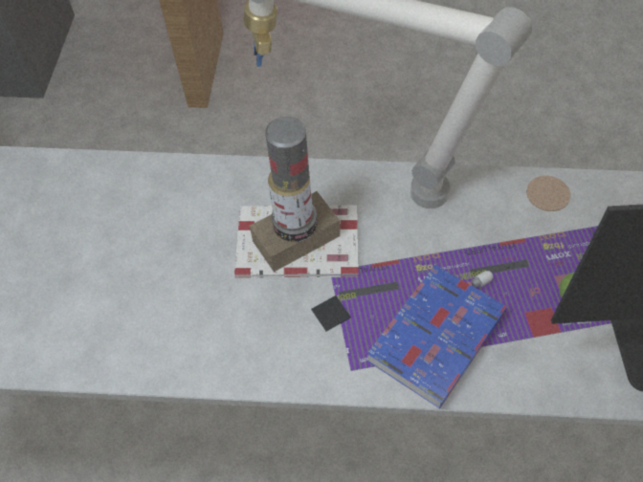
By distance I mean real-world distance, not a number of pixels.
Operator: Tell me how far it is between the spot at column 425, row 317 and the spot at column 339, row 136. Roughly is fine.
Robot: Best guess: 1.5 m.
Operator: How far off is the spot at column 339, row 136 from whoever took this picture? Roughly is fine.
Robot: Roughly 2.8 m from the viewpoint.
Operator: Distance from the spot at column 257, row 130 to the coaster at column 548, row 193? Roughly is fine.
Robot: Straight line: 1.5 m.
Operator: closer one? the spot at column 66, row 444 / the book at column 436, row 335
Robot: The book at column 436, row 335 is in front.
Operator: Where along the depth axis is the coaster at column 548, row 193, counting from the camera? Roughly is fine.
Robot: 1.5 m from the camera.
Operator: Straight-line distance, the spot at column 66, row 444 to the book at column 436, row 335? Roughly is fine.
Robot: Approximately 1.3 m.
